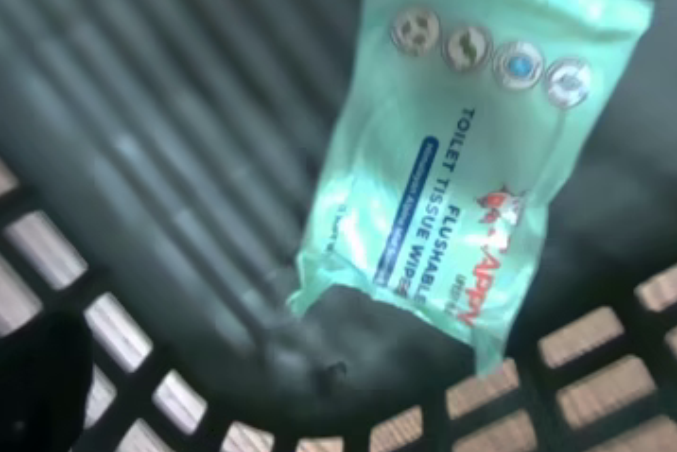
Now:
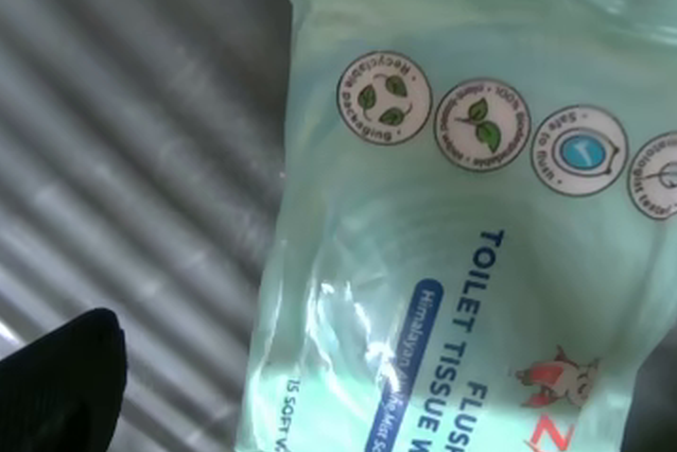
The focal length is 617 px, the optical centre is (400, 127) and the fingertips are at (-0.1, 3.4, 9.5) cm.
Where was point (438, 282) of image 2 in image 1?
[436, 138]
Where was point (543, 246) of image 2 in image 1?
[496, 120]
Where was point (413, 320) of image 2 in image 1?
[419, 162]
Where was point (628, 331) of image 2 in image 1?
[543, 176]
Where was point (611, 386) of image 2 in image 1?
[532, 215]
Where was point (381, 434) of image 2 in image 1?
[393, 242]
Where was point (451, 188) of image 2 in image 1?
[447, 82]
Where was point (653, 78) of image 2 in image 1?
[559, 30]
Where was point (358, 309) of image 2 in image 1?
[388, 154]
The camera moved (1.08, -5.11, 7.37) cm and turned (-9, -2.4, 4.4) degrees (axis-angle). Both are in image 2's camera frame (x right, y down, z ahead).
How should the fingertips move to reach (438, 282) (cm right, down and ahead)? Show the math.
Match in image 1: (436, 138)
Lens distortion: small
With the camera's turn undone = (436, 138) rotated by (9, 2.4, -4.4) degrees = (460, 37)
Disparity in y = 37 - 282 = -245 px
Pixels from centre = 37 - 127 = -90 px
Depth = (focal length * move down - pixels from centre * move ahead) / disparity = (617 * (-5.11) - (-90) * 7.37) / (-245) = (-3152.87 - (-663.3)) / (-245) = -2489.57 / (-245) = 10.2 cm
Right of the camera = (x - centre x) * depth / focal length = (438 - 400) * 10.2 / 617 = 0.6 cm
Down from the camera = (y - centre y) * depth / focal length = (282 - 127) * 10.2 / 617 = 2.6 cm
From the fingertips = (right, down, depth) - fingertips = (0.6, 2.6, 10.2) - (-0.1, 3.4, 9.5) = (0.7, -0.8, 0.7) cm
Between the fingers? maybe
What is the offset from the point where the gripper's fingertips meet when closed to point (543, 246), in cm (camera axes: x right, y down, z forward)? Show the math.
Match in image 1: (496, 120)
Lens distortion: small
With the camera's turn undone = (496, 120) rotated by (9, 2.4, -4.4) degrees = (520, 13)
Disparity in y = 13 - 246 = -233 px
Pixels from centre = 13 - 127 = -114 px
Depth = (focal length * move down - pixels from centre * move ahead) / disparity = (617 * (-5.11) - (-114) * 7.37) / (-233) = (-3152.87 - (-840.18)) / (-233) = -2312.69 / (-233) = 9.9 cm
Right of the camera = (x - centre x) * depth / focal length = (543 - 400) * 9.9 / 617 = 2.3 cm
Down from the camera = (y - centre y) * depth / focal length = (246 - 127) * 9.9 / 617 = 1.9 cm
From the fingertips = (right, down, depth) - fingertips = (2.3, 1.9, 9.9) - (-0.1, 3.4, 9.5) = (2.4, -1.5, 0.4) cm
Between the fingers? maybe
